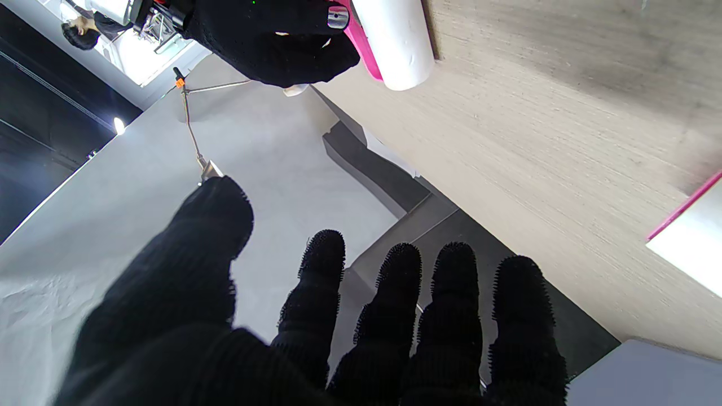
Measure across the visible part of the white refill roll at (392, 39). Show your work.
Physical span ≈ 4.3 cm
Edges: (371, 48), (426, 26)
Apparent span = √((426 − 371)² + (48 − 26)²) = 59 px
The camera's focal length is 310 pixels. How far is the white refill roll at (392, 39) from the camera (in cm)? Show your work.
Depth = focal length × physical span ÷ apparent span = 310 × 4.3 ÷ 59 = 22.6 cm
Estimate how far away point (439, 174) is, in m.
0.44
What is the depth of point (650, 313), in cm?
24.9
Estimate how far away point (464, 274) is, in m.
0.12
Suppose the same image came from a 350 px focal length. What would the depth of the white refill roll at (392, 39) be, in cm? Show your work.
Depth = focal length × physical span ÷ apparent span = 350 × 4.3 ÷ 59 = 25.5 cm
